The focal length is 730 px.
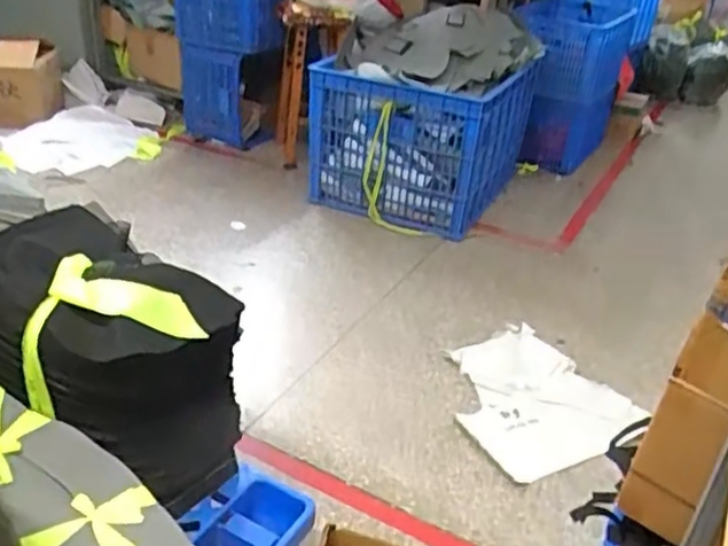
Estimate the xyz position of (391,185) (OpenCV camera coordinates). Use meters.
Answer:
(0.092, -0.295, 2.450)

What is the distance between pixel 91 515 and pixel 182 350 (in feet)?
0.809

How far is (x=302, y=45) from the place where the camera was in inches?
105.62

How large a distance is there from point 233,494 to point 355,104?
4.699ft

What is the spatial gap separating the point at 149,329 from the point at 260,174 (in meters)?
1.732

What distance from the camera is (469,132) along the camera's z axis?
229.7 centimetres

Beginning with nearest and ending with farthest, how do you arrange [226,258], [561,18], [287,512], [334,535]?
[334,535]
[287,512]
[226,258]
[561,18]

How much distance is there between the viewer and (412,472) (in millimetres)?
1524

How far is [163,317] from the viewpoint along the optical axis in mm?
1051

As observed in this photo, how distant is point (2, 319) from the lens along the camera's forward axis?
42.03 inches

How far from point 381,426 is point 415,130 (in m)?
1.066

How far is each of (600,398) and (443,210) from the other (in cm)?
91.2

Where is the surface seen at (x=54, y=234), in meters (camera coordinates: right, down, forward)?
(-0.506, -0.063, 1.171)

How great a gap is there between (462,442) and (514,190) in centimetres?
123.1

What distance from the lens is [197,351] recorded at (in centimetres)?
102.7

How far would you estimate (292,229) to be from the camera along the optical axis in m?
2.451

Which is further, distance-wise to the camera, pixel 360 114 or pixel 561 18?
pixel 561 18

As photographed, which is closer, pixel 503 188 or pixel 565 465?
pixel 565 465

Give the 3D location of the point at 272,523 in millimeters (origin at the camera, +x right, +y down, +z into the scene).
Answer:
(-156, 425, 1225)

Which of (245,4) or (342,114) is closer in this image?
(342,114)

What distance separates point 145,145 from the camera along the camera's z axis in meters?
2.740

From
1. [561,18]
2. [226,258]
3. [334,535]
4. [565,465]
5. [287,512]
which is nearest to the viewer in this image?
[334,535]

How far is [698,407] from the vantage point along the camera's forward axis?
3.060ft
